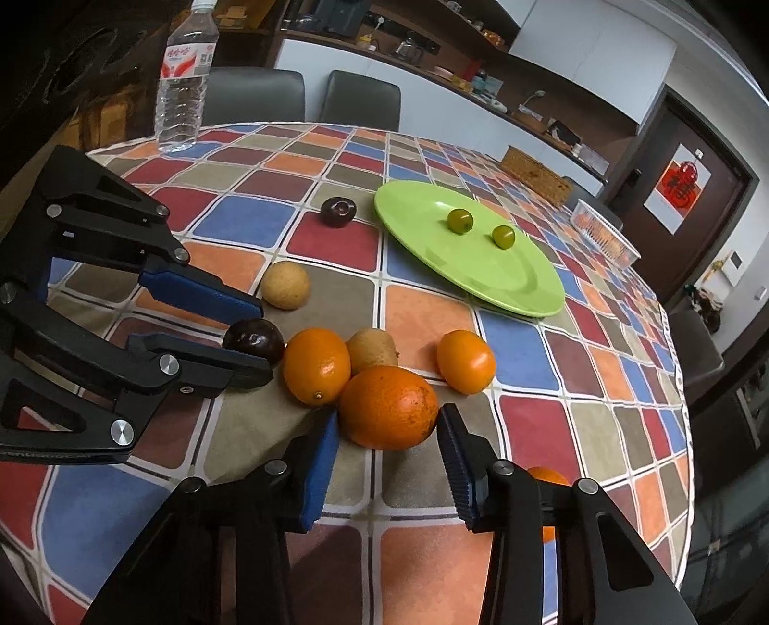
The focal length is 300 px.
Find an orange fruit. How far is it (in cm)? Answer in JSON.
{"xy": [388, 406], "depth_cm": 10.5}
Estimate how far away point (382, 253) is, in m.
0.231
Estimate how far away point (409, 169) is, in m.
0.427
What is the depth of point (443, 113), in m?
1.293
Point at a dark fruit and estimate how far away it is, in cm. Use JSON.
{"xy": [257, 337], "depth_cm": 11.6}
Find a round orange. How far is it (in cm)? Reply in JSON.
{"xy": [465, 359], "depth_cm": 15.3}
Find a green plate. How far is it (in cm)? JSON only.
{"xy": [519, 281], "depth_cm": 27.9}
